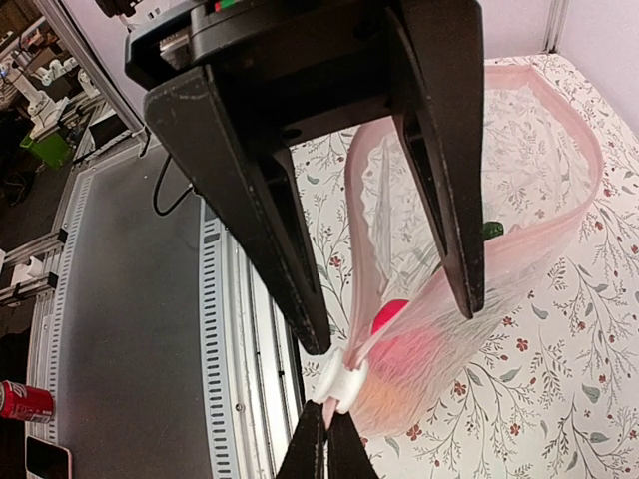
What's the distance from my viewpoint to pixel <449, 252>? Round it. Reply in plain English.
About 9 cm.
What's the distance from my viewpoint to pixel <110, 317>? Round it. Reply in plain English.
About 50 cm.
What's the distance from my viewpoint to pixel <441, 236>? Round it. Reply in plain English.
About 10 cm.
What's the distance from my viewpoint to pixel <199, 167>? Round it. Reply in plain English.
About 7 cm.
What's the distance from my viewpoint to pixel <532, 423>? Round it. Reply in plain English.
About 31 cm.
